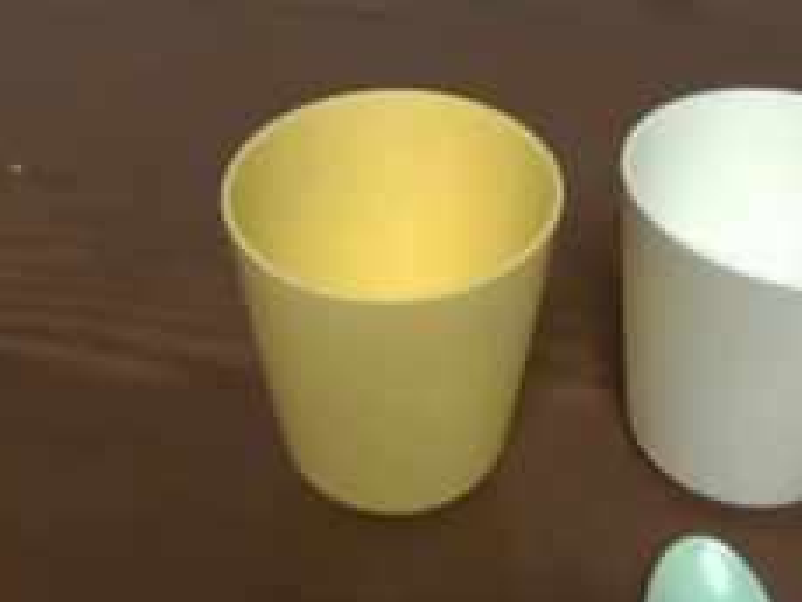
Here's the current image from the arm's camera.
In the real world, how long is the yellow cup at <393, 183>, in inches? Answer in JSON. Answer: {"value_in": 4}
